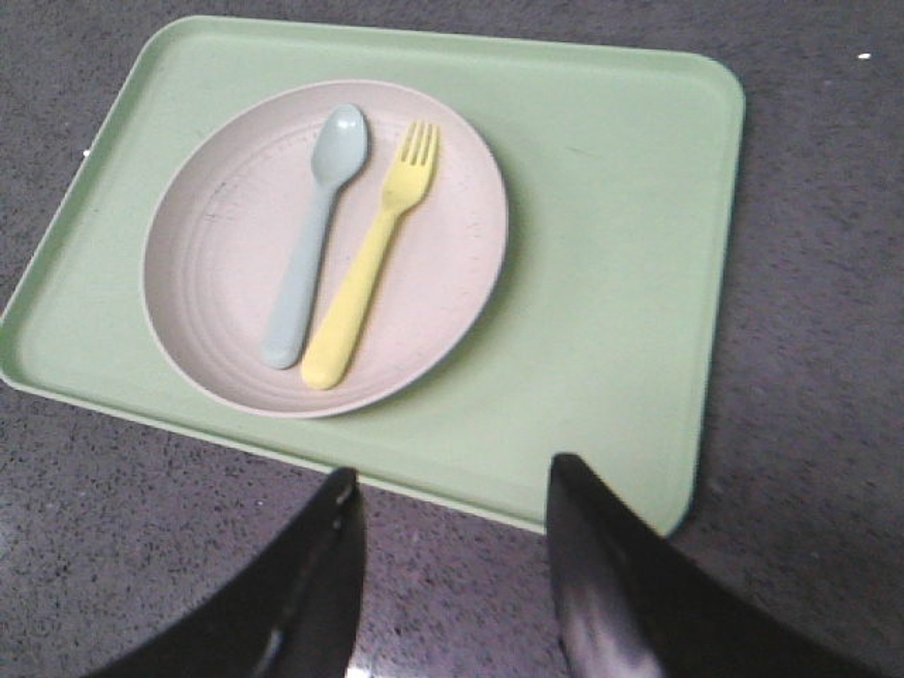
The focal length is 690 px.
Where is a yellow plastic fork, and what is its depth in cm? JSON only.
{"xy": [328, 356], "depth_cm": 35.2}
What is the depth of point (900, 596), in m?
0.279
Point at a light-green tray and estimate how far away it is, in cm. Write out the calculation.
Position in the image: (613, 141)
Opposite edges: (55, 215), (716, 306)
Apparent span = √((716 − 55)² + (306 − 215)²) = 667 px
Actual span ≈ 39.0 cm
Depth = focal length × actual span / apparent span = 690 × 39.0 / 667 = 40.3 cm
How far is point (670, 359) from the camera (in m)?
0.332
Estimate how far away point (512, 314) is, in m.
0.357
